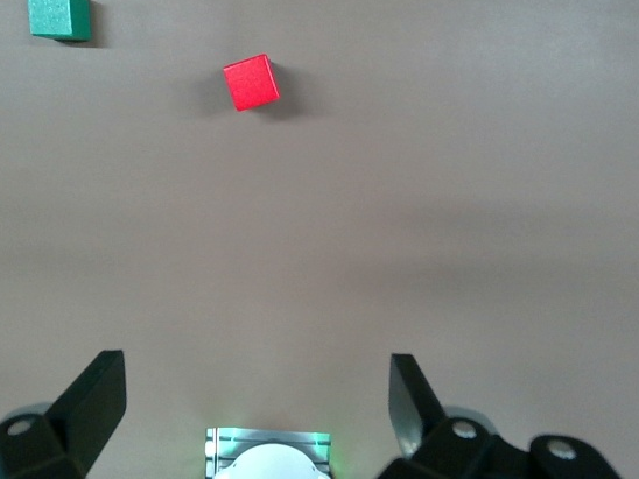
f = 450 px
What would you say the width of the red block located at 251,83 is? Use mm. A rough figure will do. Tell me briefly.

About 50 millimetres, judging by the image.

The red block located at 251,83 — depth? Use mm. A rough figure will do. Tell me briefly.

Maybe 488 millimetres.

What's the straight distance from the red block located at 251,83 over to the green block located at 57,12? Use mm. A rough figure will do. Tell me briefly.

237 millimetres

